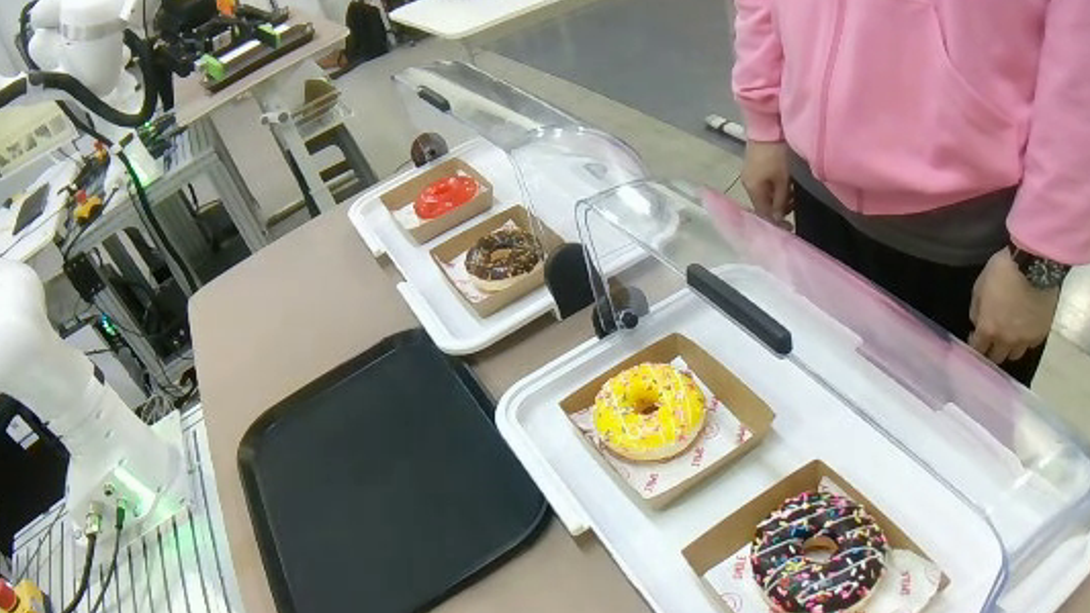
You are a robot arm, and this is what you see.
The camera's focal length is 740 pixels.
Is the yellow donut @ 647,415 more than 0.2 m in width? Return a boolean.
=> false
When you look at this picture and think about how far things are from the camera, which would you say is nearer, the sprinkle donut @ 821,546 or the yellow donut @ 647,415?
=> the sprinkle donut
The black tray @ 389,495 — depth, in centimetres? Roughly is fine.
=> 66 cm
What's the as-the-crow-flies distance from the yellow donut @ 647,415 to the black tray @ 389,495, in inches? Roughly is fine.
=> 10 in
